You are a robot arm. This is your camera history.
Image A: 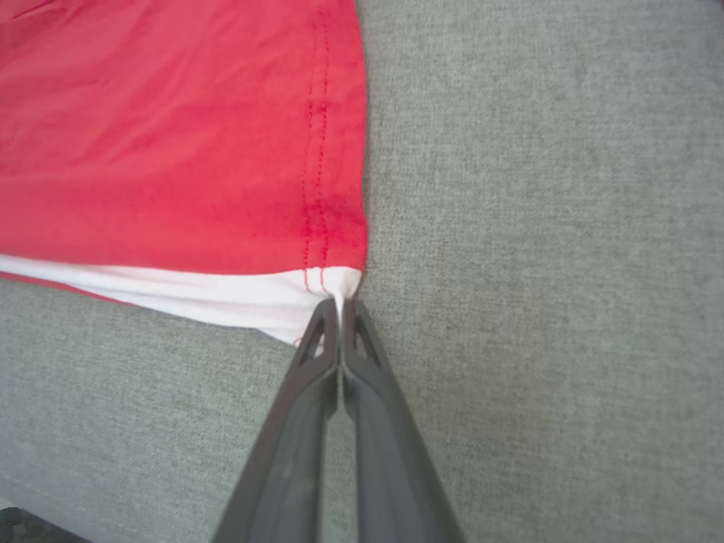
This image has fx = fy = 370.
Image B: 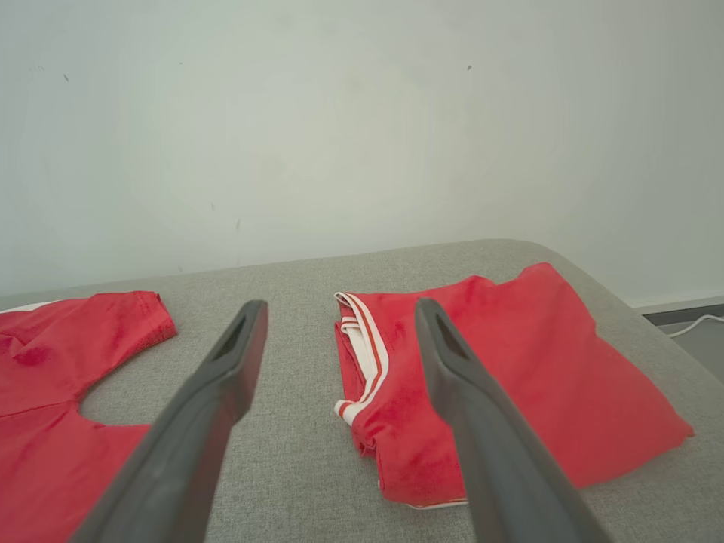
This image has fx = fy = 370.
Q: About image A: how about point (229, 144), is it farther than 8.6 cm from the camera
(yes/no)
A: Yes
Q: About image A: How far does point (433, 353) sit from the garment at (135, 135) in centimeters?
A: 13.5
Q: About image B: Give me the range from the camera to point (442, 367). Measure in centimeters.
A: 8.3
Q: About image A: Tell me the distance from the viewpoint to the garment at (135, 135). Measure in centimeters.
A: 13.8
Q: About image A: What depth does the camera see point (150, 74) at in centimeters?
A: 14.6
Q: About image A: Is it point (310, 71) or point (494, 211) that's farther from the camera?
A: point (310, 71)
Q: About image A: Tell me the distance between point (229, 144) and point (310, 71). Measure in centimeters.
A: 3.8
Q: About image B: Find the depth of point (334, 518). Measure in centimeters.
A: 19.9
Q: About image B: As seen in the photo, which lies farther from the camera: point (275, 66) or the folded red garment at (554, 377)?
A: point (275, 66)
